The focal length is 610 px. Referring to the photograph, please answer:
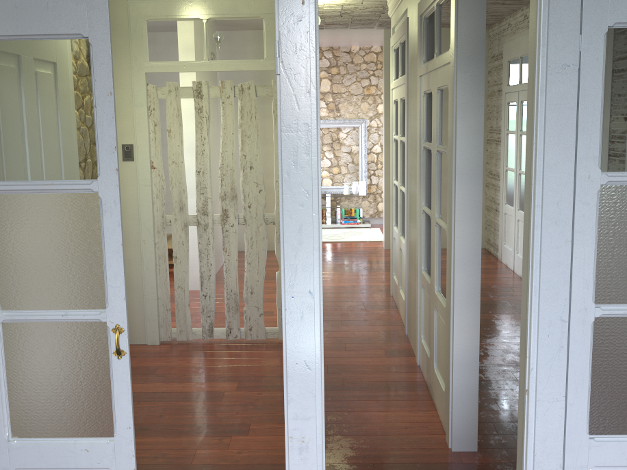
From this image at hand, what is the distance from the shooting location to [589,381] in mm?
2025

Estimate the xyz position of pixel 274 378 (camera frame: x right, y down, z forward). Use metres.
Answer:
(-0.27, 1.01, 4.32)

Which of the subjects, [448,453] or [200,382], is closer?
[448,453]

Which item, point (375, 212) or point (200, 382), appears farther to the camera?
point (375, 212)

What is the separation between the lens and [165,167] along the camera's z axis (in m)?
8.31

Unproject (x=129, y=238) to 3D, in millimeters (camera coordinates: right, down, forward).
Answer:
(-1476, 26, 4855)

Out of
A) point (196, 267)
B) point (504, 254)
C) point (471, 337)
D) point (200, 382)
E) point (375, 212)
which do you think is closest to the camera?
point (471, 337)

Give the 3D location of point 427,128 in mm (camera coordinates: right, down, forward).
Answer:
(776, -727, 4094)

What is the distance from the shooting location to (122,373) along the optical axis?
2043mm

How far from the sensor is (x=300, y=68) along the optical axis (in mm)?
1835

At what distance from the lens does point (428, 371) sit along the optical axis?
13.5 feet

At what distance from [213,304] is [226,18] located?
2.27 meters

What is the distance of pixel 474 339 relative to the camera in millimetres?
3241

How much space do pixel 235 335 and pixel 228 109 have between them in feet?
6.03

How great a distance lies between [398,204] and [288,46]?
390 centimetres

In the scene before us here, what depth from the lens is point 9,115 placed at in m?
1.90

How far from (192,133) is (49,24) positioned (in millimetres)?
4467

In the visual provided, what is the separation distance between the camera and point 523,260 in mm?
2051

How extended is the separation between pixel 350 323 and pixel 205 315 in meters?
1.29

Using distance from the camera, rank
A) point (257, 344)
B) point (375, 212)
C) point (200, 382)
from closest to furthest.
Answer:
1. point (200, 382)
2. point (257, 344)
3. point (375, 212)

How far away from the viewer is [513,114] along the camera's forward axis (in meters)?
6.97

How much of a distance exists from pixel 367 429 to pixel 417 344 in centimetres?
104

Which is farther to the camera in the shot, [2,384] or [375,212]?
[375,212]
